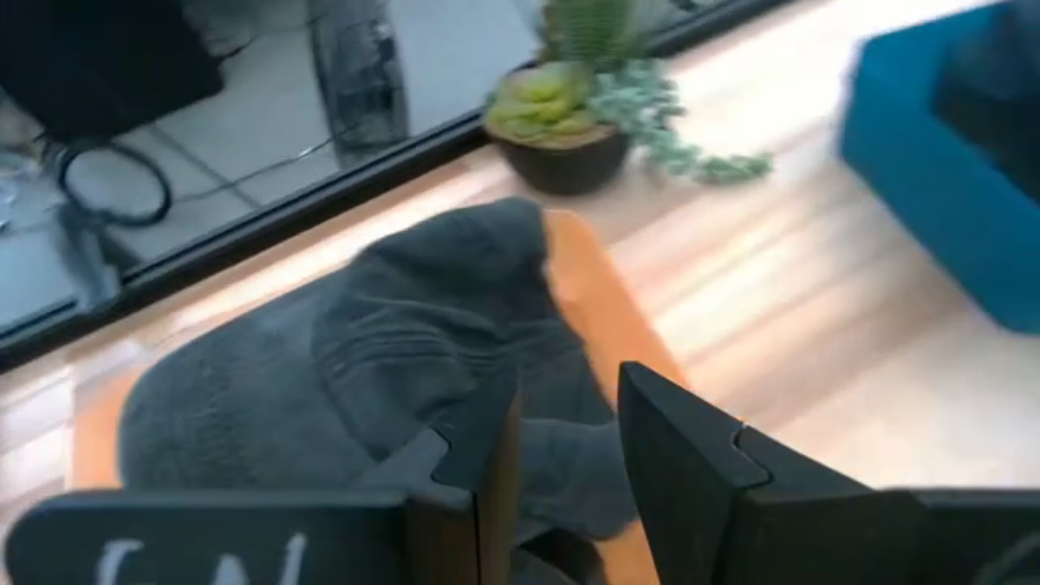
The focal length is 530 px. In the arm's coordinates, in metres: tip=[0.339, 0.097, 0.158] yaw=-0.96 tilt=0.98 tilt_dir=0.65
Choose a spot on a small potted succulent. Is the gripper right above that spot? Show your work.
Small potted succulent: pixel (567, 112)
Where the gripper would land: (571, 496)
Error right in the image: about 0.009 m
Error up in the image: about 0.216 m
Image right, in the arm's axes = (cos(yaw), sin(yaw)) = (cos(-0.96), sin(-0.96)) = (0.574, -0.819)
Image up, in the arm's axes = (-sin(yaw), cos(yaw)) = (0.819, 0.574)
Move = error right * image right + error up * image up = 0.009 * (0.574, -0.819) + 0.216 * (0.819, 0.574) = (0.182, 0.117) m
Target = tip + move = (0.339, 0.097) + (0.182, 0.117) = (0.521, 0.214) m
Distance to move = sqrt(0.182^2 + 0.117^2) = 0.216 m
Lined up (within 0.02 m)? 0.216 >= 0.02, so no
